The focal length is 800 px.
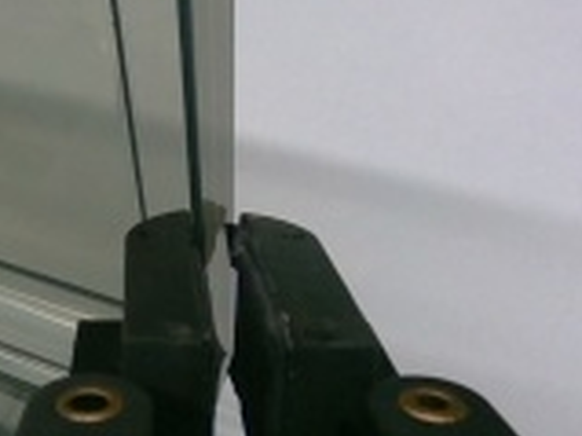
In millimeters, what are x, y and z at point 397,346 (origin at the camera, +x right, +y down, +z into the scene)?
(23, 30, 190)

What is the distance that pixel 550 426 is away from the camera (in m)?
0.180

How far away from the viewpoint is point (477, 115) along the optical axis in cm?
23.3

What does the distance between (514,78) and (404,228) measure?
6.3cm

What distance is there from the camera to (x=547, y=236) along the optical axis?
0.688 ft

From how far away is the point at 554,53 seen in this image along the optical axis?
248 mm

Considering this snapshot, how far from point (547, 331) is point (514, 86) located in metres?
0.078

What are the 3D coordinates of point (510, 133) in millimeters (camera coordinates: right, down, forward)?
(58, -23, 229)

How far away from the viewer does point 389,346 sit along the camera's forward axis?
7.46 inches

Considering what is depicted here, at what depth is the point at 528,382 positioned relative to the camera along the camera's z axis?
0.611 ft

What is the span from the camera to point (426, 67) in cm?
24.4

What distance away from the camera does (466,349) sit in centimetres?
19.0

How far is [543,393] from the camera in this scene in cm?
18.5

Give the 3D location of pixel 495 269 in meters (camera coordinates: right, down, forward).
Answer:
(0.048, 0.013, 0.203)

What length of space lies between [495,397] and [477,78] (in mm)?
99
